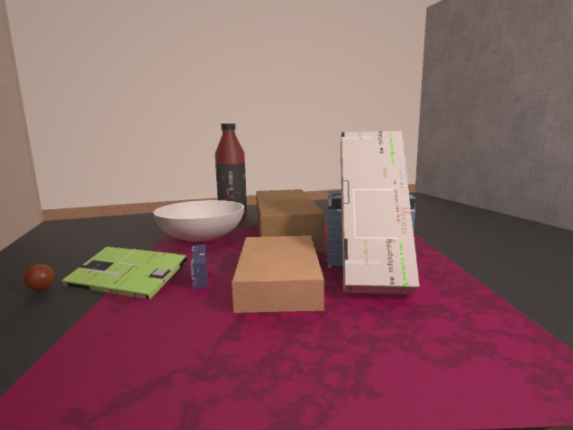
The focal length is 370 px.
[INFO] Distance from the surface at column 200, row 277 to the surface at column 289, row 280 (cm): 12.4
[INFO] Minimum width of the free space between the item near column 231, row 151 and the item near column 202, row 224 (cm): 3.9
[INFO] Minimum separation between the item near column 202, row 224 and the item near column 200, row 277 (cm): 8.2
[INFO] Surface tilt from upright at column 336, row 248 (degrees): 0
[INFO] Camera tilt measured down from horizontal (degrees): 13
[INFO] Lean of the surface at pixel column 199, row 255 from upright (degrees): 90
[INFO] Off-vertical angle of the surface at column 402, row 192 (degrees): 39
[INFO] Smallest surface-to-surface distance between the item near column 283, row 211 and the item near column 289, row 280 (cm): 1.8
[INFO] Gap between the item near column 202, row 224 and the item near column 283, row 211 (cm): 2.5
